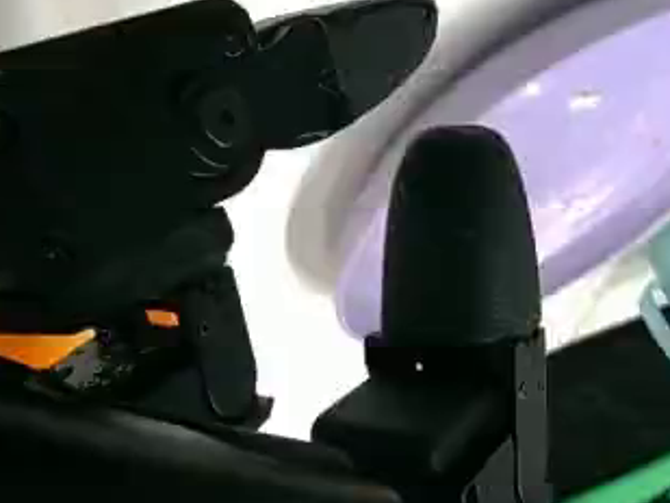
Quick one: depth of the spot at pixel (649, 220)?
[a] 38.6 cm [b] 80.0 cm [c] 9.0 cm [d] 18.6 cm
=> a
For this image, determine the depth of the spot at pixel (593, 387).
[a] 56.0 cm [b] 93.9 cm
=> b
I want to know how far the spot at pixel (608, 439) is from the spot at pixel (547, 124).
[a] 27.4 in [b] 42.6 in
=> a
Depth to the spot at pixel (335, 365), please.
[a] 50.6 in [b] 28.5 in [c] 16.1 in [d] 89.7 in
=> c
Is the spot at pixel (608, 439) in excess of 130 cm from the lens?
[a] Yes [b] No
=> b
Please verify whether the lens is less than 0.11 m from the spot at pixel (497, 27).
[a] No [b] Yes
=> a
